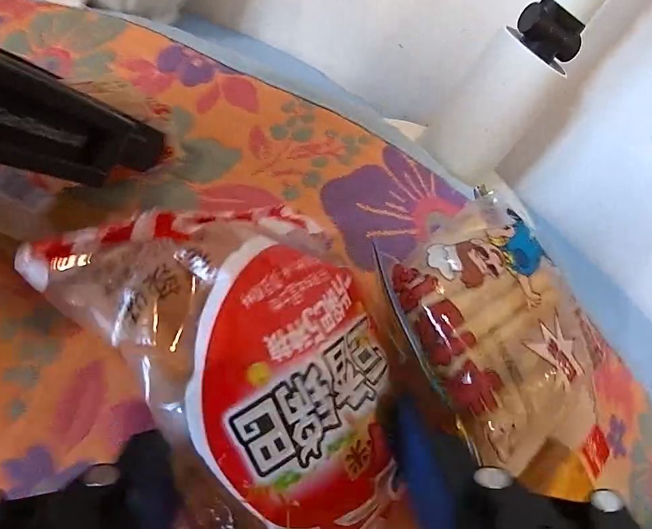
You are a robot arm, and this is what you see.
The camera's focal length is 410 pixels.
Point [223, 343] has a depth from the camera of 0.085 meters.
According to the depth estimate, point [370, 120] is 0.228 meters from the camera.
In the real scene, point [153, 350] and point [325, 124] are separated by 0.168 meters, point to point.
